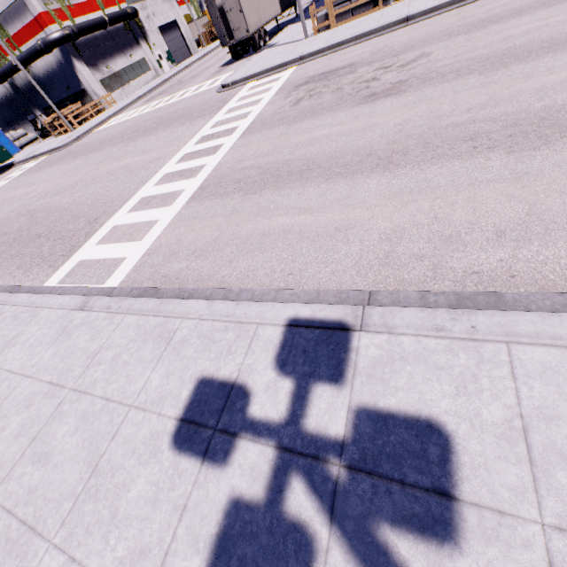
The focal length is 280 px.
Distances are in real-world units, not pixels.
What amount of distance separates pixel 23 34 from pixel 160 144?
32910 mm

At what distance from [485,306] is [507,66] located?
6988mm

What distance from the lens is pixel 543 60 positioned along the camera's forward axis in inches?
240

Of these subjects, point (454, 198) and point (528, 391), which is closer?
point (528, 391)

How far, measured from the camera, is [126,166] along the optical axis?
12.3m

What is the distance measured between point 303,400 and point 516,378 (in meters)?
1.76

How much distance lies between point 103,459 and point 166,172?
30.2ft

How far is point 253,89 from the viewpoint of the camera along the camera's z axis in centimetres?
1411

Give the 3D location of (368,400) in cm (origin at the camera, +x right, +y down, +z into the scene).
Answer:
(75, 104, 253)

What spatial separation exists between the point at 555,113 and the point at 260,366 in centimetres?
633

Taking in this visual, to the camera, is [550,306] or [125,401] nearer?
[550,306]

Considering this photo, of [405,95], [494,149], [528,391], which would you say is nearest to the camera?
[528,391]

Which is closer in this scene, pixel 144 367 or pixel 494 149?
pixel 144 367

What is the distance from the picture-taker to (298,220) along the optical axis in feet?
17.2

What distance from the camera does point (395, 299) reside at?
334 cm

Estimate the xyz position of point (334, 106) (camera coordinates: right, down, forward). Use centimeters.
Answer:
(154, -534, 856)

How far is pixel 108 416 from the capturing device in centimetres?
337

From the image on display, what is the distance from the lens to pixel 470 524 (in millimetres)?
1828

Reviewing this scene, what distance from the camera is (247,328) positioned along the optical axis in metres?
3.56

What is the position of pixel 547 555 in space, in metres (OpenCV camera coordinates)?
(1.53, 1.58, 1.65)

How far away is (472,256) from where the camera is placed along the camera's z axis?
3463 millimetres

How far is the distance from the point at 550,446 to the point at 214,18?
2901 centimetres

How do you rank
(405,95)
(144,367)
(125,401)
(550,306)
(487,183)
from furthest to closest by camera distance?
1. (405,95)
2. (487,183)
3. (144,367)
4. (125,401)
5. (550,306)
